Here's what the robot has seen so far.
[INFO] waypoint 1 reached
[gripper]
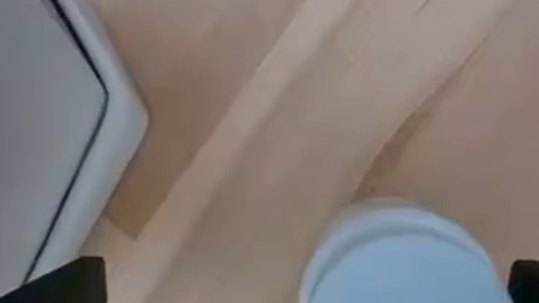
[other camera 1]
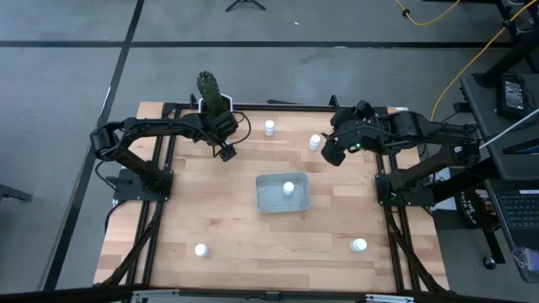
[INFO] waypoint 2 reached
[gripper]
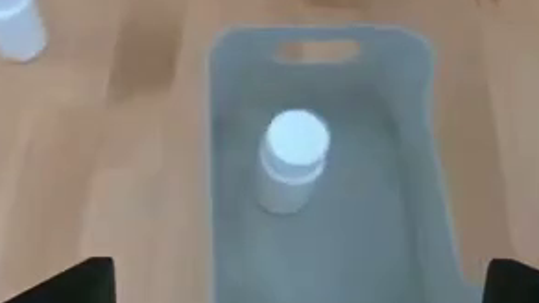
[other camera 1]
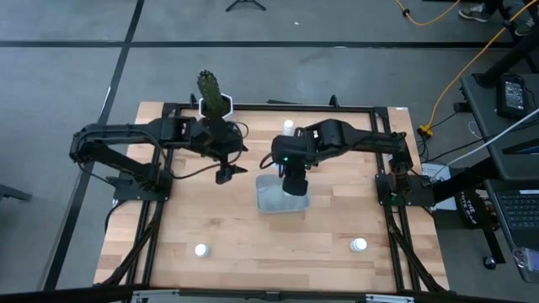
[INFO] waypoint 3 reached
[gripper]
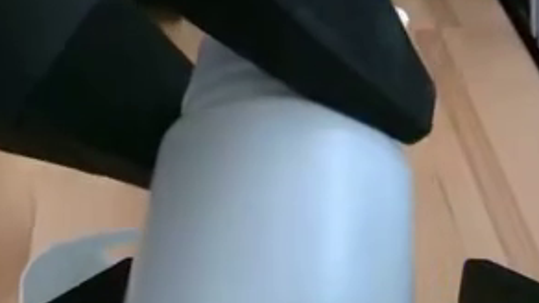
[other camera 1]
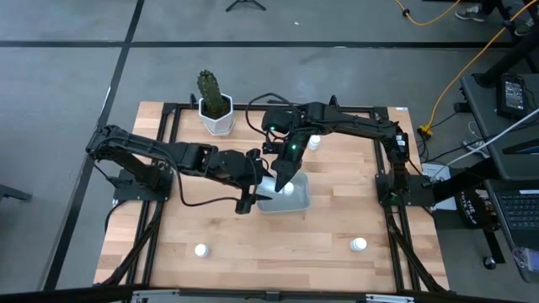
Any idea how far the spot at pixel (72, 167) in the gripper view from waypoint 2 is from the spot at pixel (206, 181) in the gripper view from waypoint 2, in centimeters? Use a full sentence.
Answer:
The segment joining the spot at pixel (72, 167) in the gripper view from waypoint 2 and the spot at pixel (206, 181) in the gripper view from waypoint 2 has a length of 9.2 cm.
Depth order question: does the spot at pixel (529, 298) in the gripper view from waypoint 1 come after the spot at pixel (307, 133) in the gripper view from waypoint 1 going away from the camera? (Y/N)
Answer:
N
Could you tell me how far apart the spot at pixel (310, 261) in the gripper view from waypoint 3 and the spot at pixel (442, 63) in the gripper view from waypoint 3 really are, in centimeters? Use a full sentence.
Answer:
Measured point to point, the spot at pixel (310, 261) in the gripper view from waypoint 3 and the spot at pixel (442, 63) in the gripper view from waypoint 3 are 49.6 cm apart.
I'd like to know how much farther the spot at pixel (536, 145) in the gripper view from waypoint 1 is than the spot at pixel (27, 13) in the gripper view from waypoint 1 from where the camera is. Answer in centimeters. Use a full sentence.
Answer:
Depth-wise, the spot at pixel (536, 145) in the gripper view from waypoint 1 exceeds the spot at pixel (27, 13) in the gripper view from waypoint 1 by 5.2 cm.
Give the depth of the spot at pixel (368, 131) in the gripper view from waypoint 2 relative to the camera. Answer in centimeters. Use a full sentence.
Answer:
The distance from the camera to the spot at pixel (368, 131) in the gripper view from waypoint 2 is 43.7 cm.
